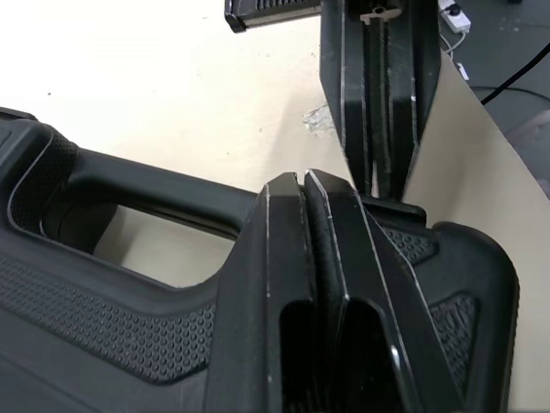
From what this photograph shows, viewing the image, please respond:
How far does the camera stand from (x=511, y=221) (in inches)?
6.56

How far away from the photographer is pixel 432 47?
11.2cm

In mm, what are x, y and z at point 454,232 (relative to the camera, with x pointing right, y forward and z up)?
(41, 86, -6)

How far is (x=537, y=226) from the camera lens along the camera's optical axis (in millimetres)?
163

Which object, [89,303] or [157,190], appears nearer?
[89,303]

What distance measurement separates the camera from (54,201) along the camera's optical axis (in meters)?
0.148

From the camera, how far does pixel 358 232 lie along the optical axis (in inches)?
2.85

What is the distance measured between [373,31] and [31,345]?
13.1cm

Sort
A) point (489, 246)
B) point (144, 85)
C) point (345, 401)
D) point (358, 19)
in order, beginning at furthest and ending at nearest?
point (144, 85) > point (358, 19) > point (489, 246) > point (345, 401)

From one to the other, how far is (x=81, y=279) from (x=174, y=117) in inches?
6.19

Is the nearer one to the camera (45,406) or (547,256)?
(45,406)

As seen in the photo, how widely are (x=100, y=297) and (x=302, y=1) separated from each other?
0.123 m

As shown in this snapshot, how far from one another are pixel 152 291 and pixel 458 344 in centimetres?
7.2

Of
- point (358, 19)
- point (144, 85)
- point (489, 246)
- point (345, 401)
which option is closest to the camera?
point (345, 401)

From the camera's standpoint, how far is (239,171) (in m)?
0.206

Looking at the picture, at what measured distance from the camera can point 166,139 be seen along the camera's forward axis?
232 mm

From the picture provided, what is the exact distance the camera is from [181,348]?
0.283ft

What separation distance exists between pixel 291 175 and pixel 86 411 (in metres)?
0.071

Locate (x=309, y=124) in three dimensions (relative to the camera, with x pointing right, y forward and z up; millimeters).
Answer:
(19, 213, 46)

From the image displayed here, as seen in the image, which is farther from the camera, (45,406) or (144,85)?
(144,85)

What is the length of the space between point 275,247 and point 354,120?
0.063m

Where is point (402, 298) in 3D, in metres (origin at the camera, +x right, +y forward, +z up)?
(0.021, 0.063, -0.015)

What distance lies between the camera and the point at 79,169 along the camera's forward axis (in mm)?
153
